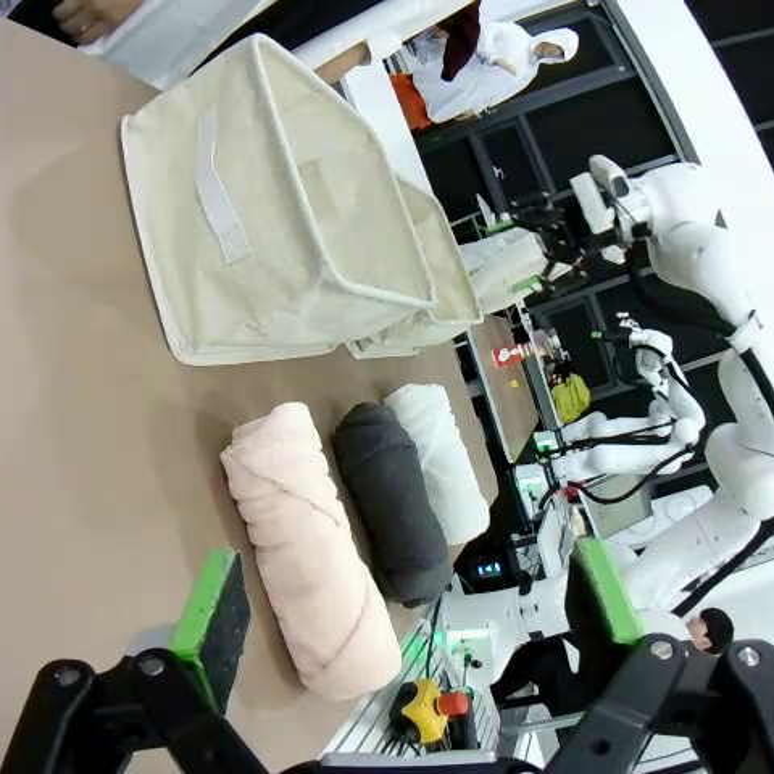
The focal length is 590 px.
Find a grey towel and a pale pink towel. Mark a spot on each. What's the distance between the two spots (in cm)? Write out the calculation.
Grey towel: pixel (376, 452), depth ~ 55.2 cm
Pale pink towel: pixel (326, 600), depth ~ 37.9 cm
Offset in the image plane ~ 9.0 cm
Depth offset = 55.2 - 37.9 = 17.3 cm
Straight-line distance = sqrt(offset in the image plane**2 + depth offset**2) = sqrt(9.0**2 + 17.3**2) = 19.5 cm
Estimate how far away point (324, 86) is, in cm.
48.7
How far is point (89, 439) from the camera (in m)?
0.302
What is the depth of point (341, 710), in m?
0.437
